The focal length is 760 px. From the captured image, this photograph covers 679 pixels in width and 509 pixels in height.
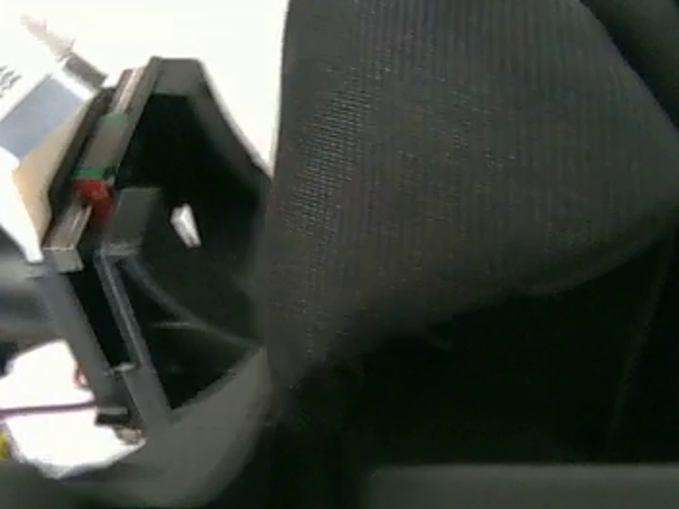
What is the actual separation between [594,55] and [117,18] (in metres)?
0.34

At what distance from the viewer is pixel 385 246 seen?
0.295ft

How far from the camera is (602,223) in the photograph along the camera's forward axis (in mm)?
93

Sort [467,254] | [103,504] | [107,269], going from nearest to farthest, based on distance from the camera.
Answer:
[103,504] < [467,254] < [107,269]

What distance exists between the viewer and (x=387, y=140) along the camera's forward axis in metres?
0.09

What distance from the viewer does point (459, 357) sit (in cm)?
10.9

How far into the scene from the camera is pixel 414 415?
9.4cm

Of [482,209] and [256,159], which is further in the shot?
[256,159]

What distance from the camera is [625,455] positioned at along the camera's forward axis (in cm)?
12.4

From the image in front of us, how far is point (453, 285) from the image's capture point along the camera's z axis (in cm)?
9.0

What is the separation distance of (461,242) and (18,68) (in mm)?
128

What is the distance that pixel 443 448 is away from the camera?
0.08 metres

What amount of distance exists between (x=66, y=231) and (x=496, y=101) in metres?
0.14

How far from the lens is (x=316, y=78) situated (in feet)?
0.31

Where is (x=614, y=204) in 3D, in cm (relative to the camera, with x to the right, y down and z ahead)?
(3.4, -0.6, 9.4)

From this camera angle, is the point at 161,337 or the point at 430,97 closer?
the point at 430,97

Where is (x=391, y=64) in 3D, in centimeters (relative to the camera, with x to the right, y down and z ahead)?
(0.7, -2.4, 9.4)

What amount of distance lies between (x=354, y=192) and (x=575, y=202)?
2.7 centimetres

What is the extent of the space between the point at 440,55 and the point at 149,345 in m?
0.15

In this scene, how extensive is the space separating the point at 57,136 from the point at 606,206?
14.6cm

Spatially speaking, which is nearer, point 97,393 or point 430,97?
point 430,97

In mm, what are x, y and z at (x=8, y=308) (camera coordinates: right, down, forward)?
(-100, 16, 232)

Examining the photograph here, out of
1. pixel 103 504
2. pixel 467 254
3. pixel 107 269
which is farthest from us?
pixel 107 269
